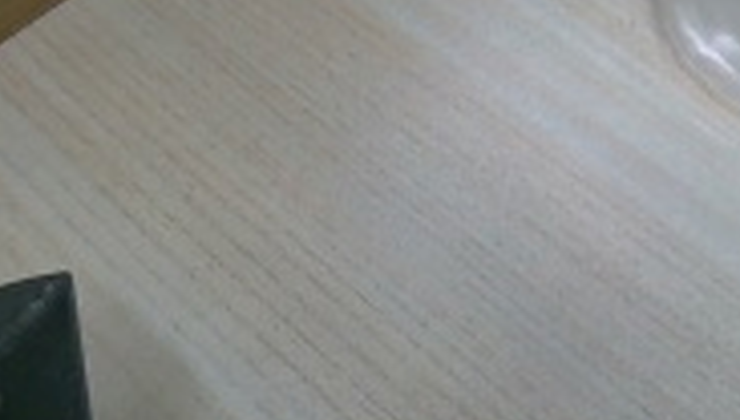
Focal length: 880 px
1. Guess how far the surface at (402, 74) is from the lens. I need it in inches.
It's 4.8 inches away.
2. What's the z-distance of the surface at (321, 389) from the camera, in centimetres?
Roughly 10.1 centimetres.
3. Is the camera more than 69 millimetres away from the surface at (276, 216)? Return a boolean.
True
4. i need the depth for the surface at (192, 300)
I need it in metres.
That's 0.107 metres.
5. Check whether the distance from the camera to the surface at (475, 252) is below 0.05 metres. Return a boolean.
False
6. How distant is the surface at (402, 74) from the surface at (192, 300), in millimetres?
Straight line: 42 millimetres.
